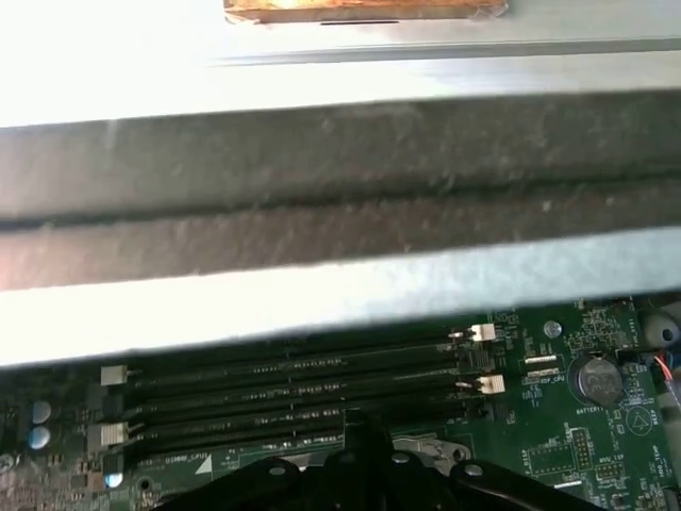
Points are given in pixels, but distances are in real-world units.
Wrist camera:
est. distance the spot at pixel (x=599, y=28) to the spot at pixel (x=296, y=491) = 29.2 centimeters
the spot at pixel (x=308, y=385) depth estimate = 17.3 centimeters
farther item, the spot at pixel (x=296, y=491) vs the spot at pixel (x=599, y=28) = the spot at pixel (x=599, y=28)
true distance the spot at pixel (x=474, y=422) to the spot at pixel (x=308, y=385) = 7.2 centimeters
